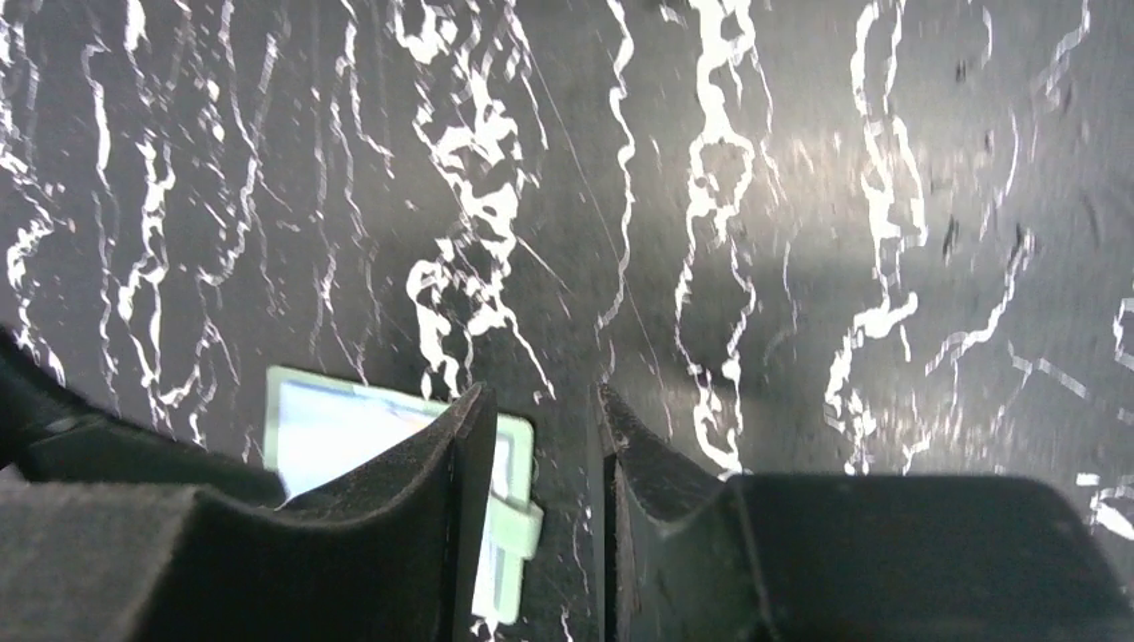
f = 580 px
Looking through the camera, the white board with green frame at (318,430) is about 31 cm away.
